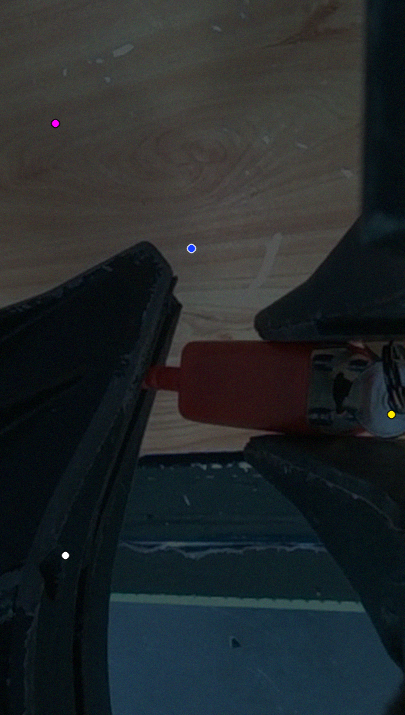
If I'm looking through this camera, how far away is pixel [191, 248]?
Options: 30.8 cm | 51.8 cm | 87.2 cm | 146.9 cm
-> 30.8 cm
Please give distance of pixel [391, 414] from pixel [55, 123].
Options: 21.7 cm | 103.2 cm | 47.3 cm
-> 21.7 cm
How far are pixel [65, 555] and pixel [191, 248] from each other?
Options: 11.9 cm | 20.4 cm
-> 20.4 cm
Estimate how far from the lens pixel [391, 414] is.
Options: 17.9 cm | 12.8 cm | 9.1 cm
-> 12.8 cm
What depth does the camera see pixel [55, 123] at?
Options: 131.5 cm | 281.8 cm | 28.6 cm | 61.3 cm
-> 28.6 cm
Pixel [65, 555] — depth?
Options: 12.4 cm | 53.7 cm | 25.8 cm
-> 12.4 cm
